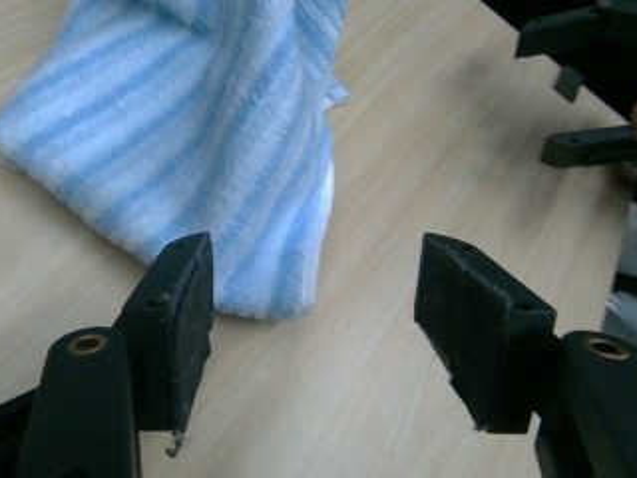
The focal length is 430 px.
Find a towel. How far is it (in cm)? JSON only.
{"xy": [160, 122], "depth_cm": 17.1}
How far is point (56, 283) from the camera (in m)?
0.161
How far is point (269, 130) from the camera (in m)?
0.150
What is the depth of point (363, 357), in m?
0.189
